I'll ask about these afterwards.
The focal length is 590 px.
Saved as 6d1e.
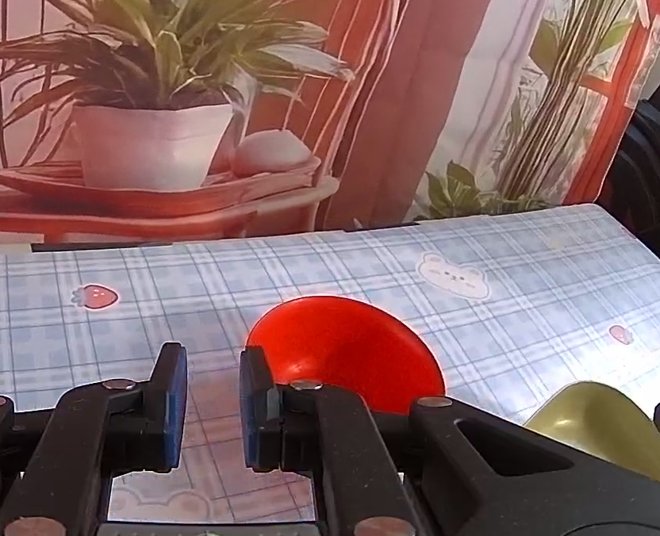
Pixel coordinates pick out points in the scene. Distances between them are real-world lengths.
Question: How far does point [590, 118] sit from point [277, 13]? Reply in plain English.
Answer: The distance separating point [277, 13] and point [590, 118] is roughly 20.6 in.

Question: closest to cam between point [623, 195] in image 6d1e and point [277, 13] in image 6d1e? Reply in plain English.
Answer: Between point [277, 13] in image 6d1e and point [623, 195] in image 6d1e, the nearer to the camera turns out to be point [277, 13] in image 6d1e.

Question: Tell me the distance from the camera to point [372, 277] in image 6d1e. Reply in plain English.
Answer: The range from the camera to point [372, 277] in image 6d1e is 19.3 in.

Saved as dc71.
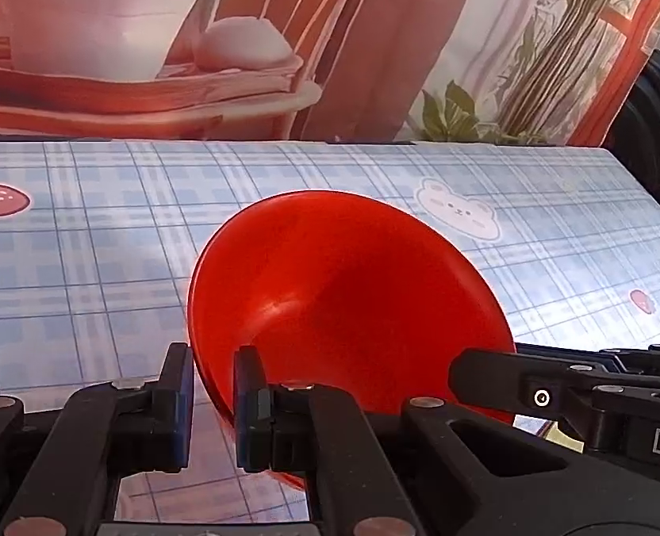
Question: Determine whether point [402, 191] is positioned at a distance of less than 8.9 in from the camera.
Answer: no

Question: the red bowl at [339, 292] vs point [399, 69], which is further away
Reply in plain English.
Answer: When the red bowl at [339, 292] and point [399, 69] are compared by camera distance, the farther is point [399, 69].

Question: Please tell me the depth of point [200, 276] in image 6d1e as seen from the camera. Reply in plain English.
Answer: The range from the camera to point [200, 276] in image 6d1e is 17.2 in.

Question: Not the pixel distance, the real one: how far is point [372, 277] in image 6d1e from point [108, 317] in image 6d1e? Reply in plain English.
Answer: Point [372, 277] in image 6d1e and point [108, 317] in image 6d1e sit about 8.5 in from each other.

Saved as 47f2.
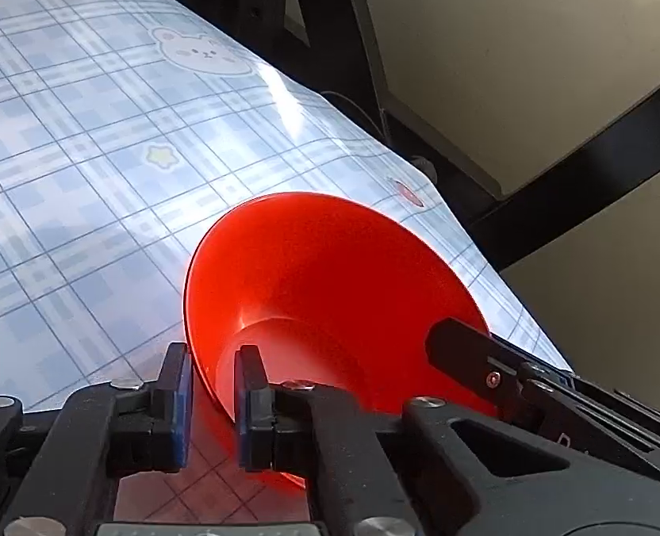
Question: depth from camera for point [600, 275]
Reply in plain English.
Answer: The camera is separated from point [600, 275] by 33.1 in.

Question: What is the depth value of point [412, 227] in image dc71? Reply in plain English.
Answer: Point [412, 227] in image dc71 lies at roughly 9.0 in from the camera.

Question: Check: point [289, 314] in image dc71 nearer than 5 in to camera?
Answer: no

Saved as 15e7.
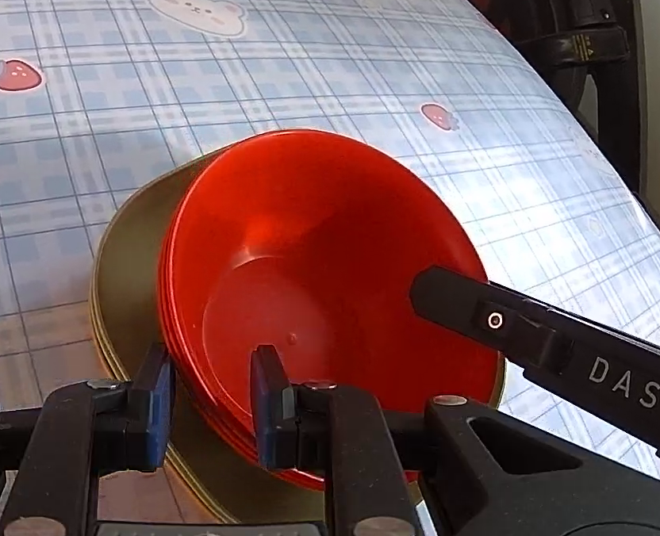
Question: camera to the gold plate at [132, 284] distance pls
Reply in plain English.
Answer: The estimated depth of the gold plate at [132, 284] from the camera is 7.3 in.

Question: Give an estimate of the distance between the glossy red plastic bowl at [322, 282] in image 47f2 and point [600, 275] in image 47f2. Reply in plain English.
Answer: Straight-line distance, the glossy red plastic bowl at [322, 282] in image 47f2 to point [600, 275] in image 47f2: 29.1 in.

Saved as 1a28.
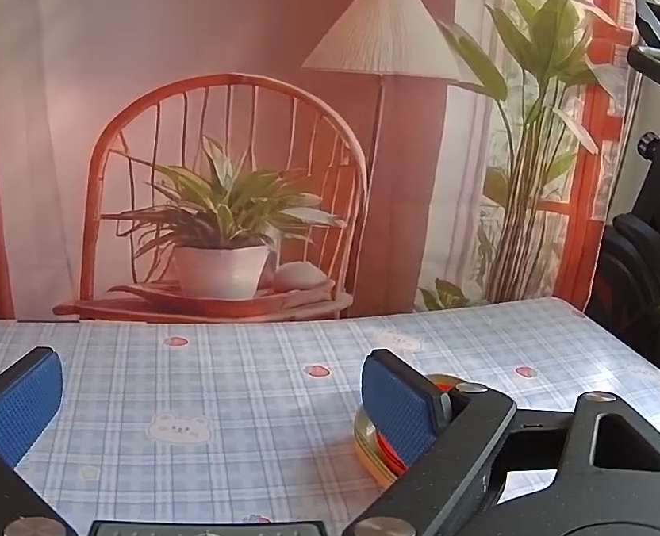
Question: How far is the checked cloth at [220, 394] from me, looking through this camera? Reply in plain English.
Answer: The range from the camera to the checked cloth at [220, 394] is 26.3 in.

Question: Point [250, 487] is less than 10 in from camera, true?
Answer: no

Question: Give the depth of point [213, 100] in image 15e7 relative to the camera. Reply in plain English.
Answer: Seen from the camera, point [213, 100] in image 15e7 lies at a depth of 12.5 in.

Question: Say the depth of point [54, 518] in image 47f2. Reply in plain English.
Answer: Seen from the camera, point [54, 518] in image 47f2 lies at a depth of 2.3 in.

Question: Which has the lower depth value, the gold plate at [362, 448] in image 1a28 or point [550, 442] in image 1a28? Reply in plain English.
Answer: Looking at the gold plate at [362, 448] in image 1a28 and point [550, 442] in image 1a28, the camera sits closer to point [550, 442] in image 1a28.

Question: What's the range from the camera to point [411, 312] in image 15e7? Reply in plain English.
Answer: Relative to the camera, point [411, 312] in image 15e7 sits at a depth of 8.8 in.

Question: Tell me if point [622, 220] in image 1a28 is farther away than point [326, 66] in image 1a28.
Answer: yes

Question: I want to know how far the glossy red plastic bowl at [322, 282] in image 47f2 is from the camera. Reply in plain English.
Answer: From the lens, the glossy red plastic bowl at [322, 282] in image 47f2 is about 9.1 in away.

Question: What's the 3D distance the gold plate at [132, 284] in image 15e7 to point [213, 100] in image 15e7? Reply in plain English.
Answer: Measured point to point, the gold plate at [132, 284] in image 15e7 and point [213, 100] in image 15e7 are 6.5 in apart.

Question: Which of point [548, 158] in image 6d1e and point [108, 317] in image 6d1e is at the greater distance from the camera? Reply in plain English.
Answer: Given point [548, 158] in image 6d1e and point [108, 317] in image 6d1e, the farther one from the lens is point [548, 158] in image 6d1e.

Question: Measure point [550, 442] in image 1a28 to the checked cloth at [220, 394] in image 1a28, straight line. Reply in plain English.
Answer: Measured in 3D, the distance from point [550, 442] in image 1a28 to the checked cloth at [220, 394] in image 1a28 is 23.9 in.

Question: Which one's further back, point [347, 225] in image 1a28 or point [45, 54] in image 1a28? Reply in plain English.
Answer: Seen from the camera, of point [347, 225] in image 1a28 and point [45, 54] in image 1a28 the further one is point [347, 225] in image 1a28.

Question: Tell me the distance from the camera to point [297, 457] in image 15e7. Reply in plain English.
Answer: From where the picture was taken, point [297, 457] in image 15e7 is about 4.1 in away.

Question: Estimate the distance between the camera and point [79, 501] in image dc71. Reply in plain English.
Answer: The z-distance from the camera to point [79, 501] in image dc71 is 2.5 in.

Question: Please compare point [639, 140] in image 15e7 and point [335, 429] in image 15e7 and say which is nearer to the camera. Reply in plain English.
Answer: Of point [639, 140] in image 15e7 and point [335, 429] in image 15e7, the one in front from the camera's view is point [335, 429] in image 15e7.

